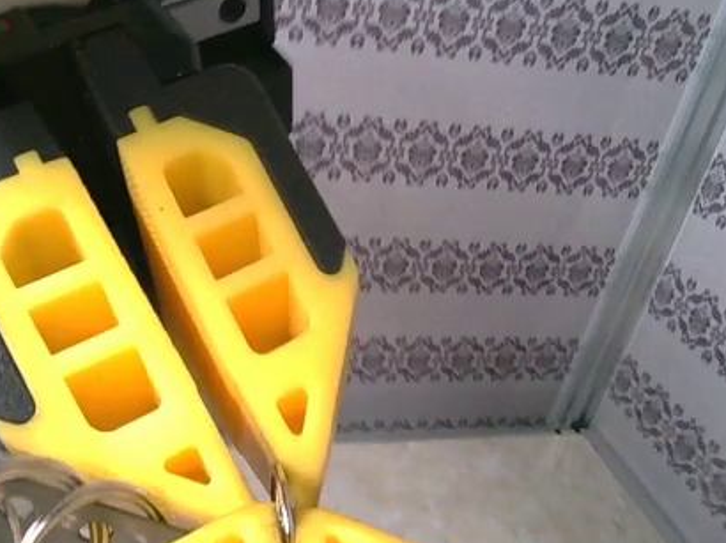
depth from camera for the surface at (41, 402)
(A) 5.5 inches
(B) 3.5 inches
Answer:
(B)
Which object has the greater depth, the surface at (330, 59) or the surface at (526, 177)?
(A) the surface at (526, 177)
(B) the surface at (330, 59)
Answer:
(A)
which is nearer, the surface at (41, 283) or the surface at (640, 223)
(A) the surface at (41, 283)
(B) the surface at (640, 223)
Answer:
(A)
